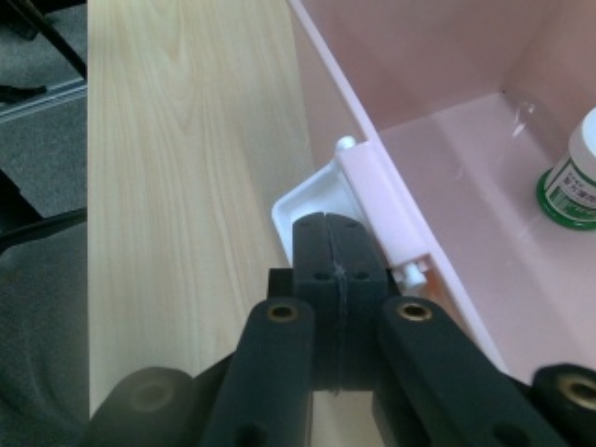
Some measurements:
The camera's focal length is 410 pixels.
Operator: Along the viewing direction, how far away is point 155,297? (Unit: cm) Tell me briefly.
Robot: Looks like 22.7 centimetres.
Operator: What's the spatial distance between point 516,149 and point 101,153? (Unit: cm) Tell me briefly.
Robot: Roughly 26.8 centimetres.
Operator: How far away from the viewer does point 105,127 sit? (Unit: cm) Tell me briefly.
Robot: Close to 28.9 centimetres.
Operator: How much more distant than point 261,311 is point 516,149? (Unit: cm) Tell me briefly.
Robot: That's about 16.5 centimetres.
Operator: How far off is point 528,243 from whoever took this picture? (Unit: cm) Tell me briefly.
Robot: Maybe 21.3 centimetres.
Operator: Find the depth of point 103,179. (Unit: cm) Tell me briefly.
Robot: 26.8 centimetres from the camera.
